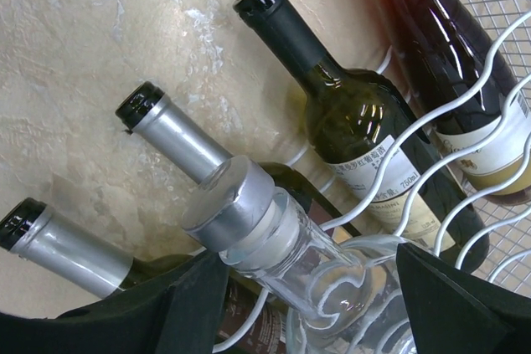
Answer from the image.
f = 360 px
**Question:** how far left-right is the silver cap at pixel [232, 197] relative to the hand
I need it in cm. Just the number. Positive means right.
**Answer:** -2.5

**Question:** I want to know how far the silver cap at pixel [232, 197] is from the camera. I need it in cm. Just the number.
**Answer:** 11.2

